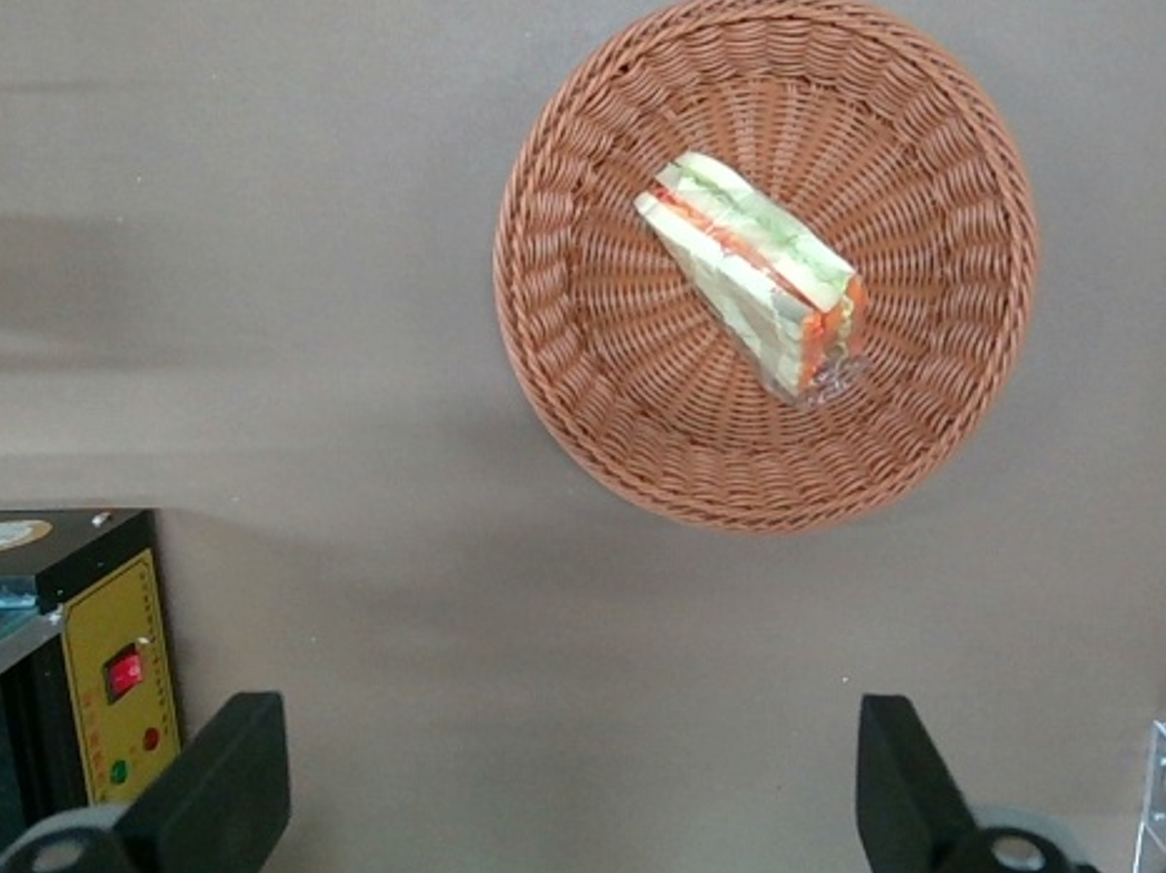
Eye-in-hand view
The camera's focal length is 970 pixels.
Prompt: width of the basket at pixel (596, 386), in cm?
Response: 28.8cm

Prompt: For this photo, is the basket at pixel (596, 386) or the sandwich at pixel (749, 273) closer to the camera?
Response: the sandwich

